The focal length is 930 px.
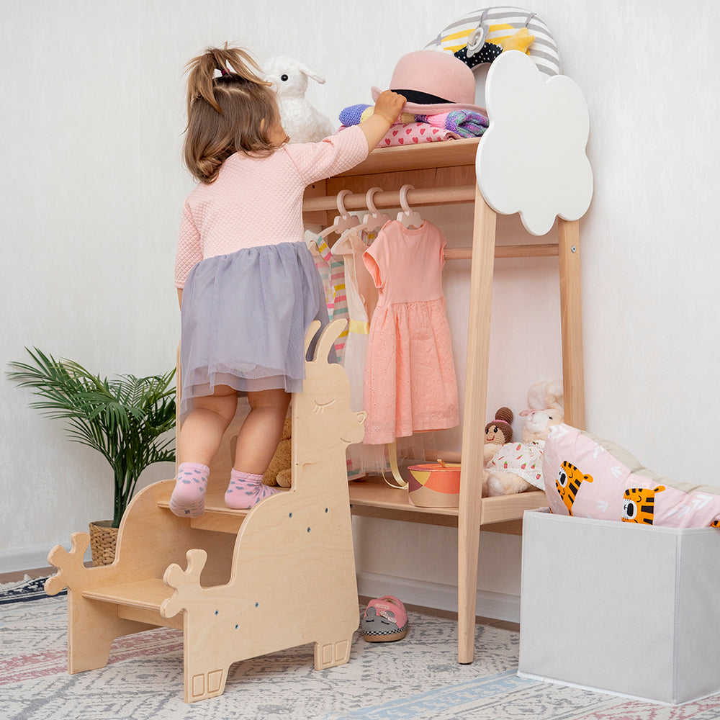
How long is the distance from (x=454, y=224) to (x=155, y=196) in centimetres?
124

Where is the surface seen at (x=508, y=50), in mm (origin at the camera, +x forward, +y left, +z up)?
(2020, -324, 673)

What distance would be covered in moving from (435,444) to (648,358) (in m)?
0.63

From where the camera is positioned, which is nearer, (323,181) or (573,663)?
(573,663)

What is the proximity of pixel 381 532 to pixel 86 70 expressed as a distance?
1.83m

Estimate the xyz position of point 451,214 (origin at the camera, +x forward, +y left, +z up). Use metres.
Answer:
(2.49, -0.25, 0.39)

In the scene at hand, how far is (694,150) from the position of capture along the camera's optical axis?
2.05 m

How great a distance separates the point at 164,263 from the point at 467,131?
4.92 feet

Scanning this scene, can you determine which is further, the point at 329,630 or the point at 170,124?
the point at 170,124

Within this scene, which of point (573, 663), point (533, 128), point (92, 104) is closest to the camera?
point (573, 663)

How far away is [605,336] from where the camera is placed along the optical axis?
220 cm

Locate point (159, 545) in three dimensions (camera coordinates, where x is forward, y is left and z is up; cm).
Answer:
(204, 44, -41)

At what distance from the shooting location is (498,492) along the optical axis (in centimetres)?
209

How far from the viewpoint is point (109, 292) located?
3172 millimetres

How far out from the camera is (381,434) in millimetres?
2170

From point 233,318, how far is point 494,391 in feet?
2.76

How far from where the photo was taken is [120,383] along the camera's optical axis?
287cm

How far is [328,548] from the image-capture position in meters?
1.94

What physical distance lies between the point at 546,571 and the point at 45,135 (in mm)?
2145

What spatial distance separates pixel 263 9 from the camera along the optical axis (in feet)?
9.59

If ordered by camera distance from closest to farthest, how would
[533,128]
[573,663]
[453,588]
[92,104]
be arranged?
1. [573,663]
2. [533,128]
3. [453,588]
4. [92,104]

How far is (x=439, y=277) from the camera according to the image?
7.68 feet
